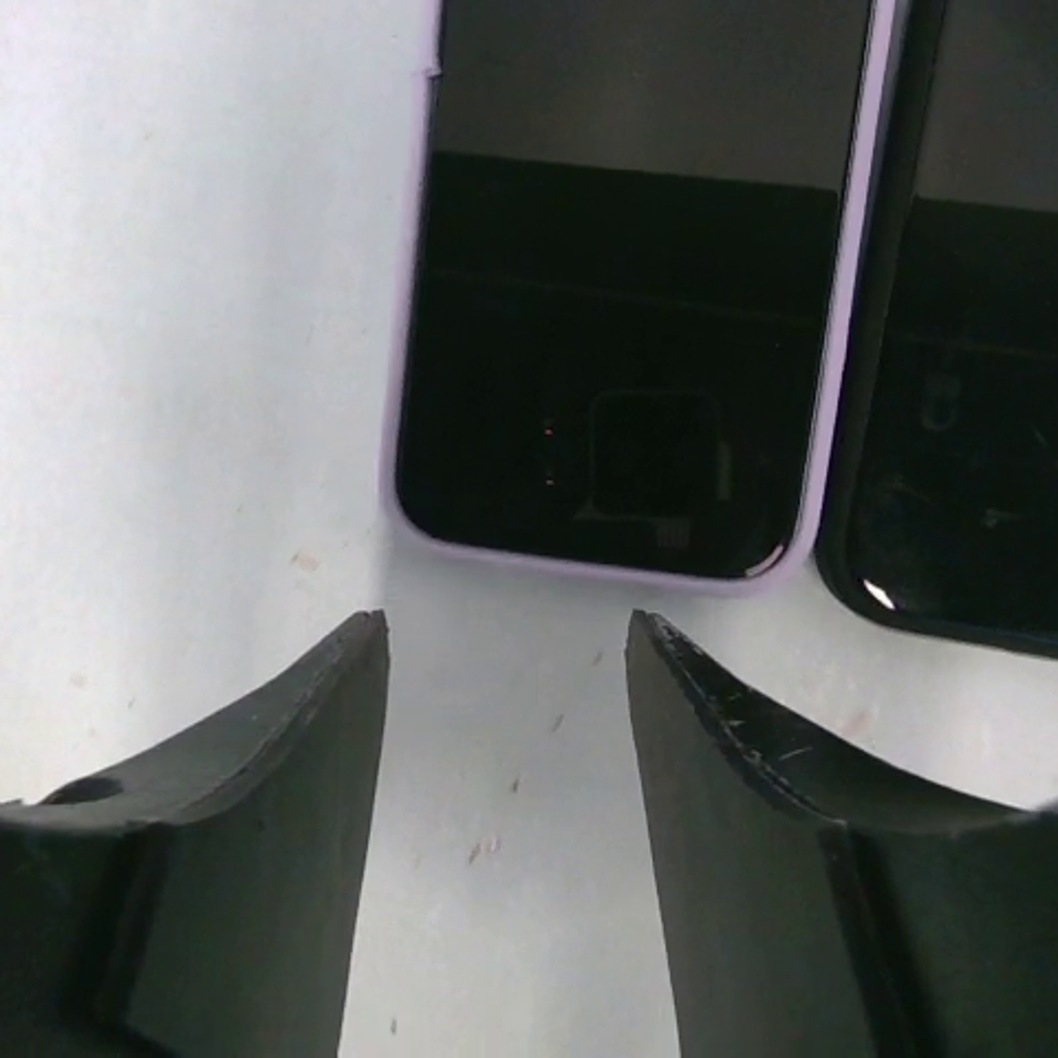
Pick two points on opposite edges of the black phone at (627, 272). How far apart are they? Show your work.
Real span ≈ 7.2 cm
Opposite edges: (420, 247), (849, 300)
Apparent span = √((849 − 420)² + (300 − 247)²) = 432 px
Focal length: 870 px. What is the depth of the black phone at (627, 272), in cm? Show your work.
Depth = focal length × real span ÷ apparent span = 870 × 7.2 ÷ 432 = 14.5 cm
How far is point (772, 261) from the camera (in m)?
0.14
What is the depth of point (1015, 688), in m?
0.15
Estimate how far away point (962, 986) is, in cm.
4.5
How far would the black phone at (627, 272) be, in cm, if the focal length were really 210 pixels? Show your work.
Depth = focal length × real span ÷ apparent span = 210 × 7.2 ÷ 432 = 3.5 cm
